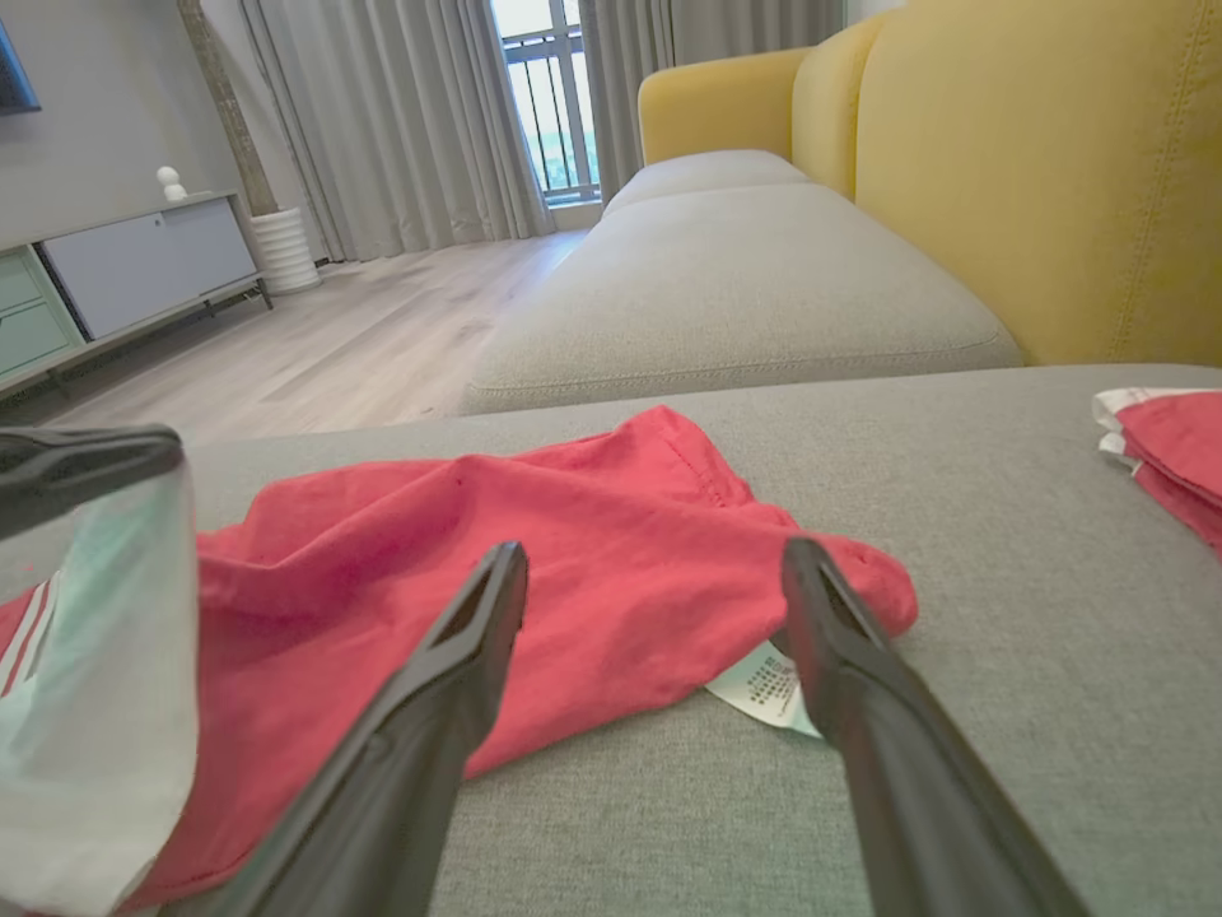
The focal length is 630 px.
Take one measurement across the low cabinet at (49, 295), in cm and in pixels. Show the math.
Real span ~ 37.0 cm
Opposite edges: (35, 241), (69, 366)
Apparent span = sqrt((69 - 35)**2 + (366 - 241)**2) = 130 px
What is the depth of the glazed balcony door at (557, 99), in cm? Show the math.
Real span ~ 40.3 cm
Opposite edges: (515, 106), (590, 95)
Apparent span = sqrt((590 - 515)**2 + (106 - 95)**2) = 76 px
Depth = focal length * real span / apparent span = 630 * 40.3 / 76 = 334.1 cm
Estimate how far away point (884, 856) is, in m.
0.06
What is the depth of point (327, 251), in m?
3.62
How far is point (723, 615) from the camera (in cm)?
20.2
